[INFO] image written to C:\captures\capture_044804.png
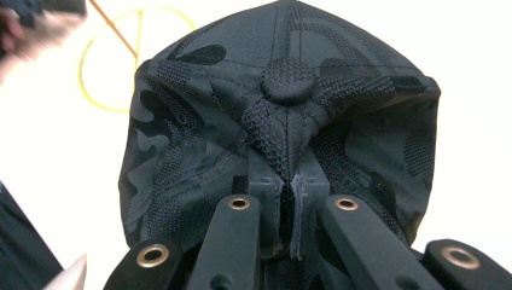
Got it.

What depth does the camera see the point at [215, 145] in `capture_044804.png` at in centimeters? 12.0 centimetres
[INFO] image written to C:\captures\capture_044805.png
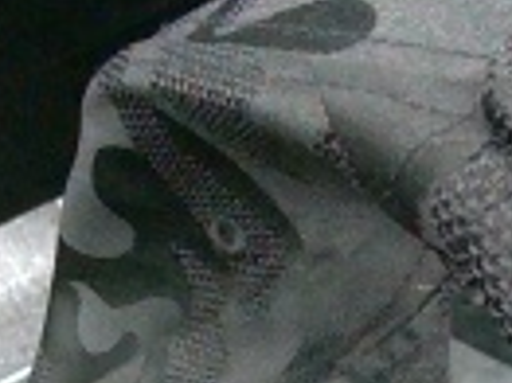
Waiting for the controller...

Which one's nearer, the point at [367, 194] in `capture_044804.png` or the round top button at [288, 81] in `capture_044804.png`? the round top button at [288, 81] in `capture_044804.png`
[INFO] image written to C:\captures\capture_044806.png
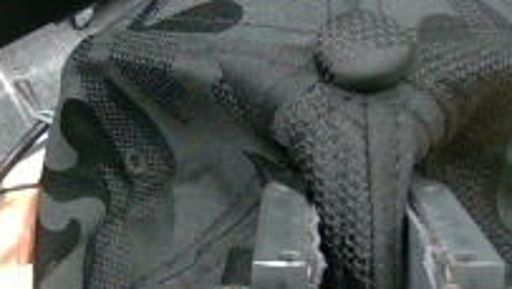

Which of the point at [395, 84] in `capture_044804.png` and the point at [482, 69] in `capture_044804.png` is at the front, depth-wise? the point at [395, 84] in `capture_044804.png`
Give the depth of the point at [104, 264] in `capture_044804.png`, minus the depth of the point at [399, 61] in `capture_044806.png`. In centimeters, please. 15.1 centimetres
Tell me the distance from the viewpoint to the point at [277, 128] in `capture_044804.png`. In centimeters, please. 9.2 centimetres
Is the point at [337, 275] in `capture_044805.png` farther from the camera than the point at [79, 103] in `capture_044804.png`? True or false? false
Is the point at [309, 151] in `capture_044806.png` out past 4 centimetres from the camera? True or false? true
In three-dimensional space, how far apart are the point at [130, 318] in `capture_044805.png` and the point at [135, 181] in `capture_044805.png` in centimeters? 2.9 centimetres
